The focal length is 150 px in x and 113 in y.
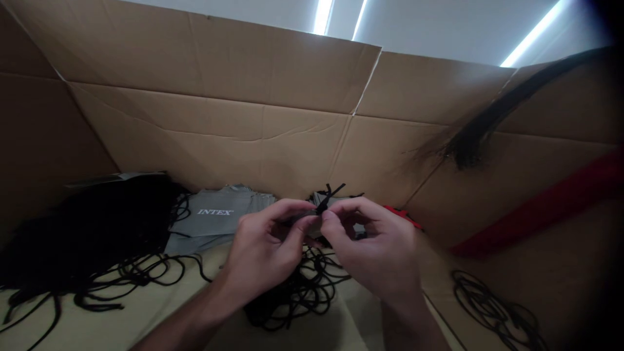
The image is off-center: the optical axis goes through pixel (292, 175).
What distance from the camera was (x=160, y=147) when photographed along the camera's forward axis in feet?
1.571

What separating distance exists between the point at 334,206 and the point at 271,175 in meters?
0.402

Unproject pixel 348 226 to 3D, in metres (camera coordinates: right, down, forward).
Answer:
(0.075, 0.090, 0.206)

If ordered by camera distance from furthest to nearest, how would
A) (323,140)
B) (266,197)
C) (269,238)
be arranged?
1. (266,197)
2. (323,140)
3. (269,238)

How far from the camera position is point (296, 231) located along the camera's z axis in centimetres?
17.0

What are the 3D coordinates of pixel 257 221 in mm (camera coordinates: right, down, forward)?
(-33, 58, 146)

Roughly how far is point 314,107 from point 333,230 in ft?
1.386

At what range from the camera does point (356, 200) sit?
0.554 ft

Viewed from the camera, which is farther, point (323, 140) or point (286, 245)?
point (323, 140)

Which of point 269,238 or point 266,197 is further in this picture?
point 266,197

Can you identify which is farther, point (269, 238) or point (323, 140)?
point (323, 140)

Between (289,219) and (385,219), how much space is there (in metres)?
0.105

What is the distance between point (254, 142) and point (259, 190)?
24.1cm

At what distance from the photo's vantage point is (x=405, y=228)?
0.450 ft

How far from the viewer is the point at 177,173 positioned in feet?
1.765

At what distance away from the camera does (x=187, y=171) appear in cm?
53.4

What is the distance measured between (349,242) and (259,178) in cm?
45.9

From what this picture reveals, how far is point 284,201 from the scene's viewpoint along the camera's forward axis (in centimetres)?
17.0

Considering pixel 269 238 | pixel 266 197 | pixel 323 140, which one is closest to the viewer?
pixel 269 238

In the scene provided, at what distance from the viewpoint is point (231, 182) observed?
57.2cm

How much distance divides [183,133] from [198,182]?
22.3 centimetres

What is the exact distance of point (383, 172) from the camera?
57.3 centimetres

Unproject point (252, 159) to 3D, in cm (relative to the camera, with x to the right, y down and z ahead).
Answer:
(-13.4, -7.0, 51.8)
